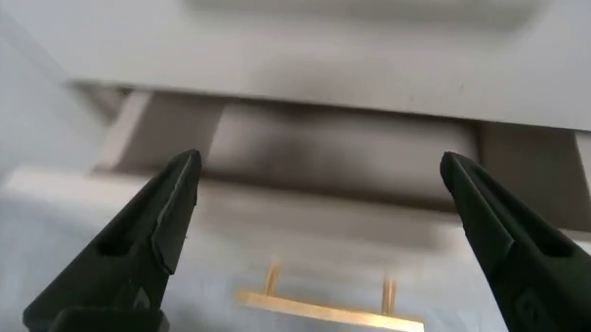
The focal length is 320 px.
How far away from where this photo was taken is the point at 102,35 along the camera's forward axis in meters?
0.181

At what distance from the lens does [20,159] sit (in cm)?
39.3

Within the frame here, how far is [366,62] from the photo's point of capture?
0.168m

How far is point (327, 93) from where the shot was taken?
19.6cm

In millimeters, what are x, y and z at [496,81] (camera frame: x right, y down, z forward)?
(106, -44, 165)

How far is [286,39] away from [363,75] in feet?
0.155

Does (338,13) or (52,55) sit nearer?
(338,13)

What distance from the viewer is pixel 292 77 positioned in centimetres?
18.8

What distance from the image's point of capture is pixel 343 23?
0.149m

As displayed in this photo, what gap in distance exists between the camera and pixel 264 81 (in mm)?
193

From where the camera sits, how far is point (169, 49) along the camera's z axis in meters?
0.177

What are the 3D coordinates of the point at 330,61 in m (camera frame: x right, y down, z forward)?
(0.019, -0.057, 0.171)

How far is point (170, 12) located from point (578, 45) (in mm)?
188

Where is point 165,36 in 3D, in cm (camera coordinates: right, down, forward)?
(-6.8, -6.8, 16.9)

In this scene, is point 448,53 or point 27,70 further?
point 27,70

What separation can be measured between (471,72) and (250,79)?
121 millimetres

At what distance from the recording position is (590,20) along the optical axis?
0.128m

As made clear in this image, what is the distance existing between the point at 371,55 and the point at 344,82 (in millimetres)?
26

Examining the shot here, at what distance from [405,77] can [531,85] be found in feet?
0.209
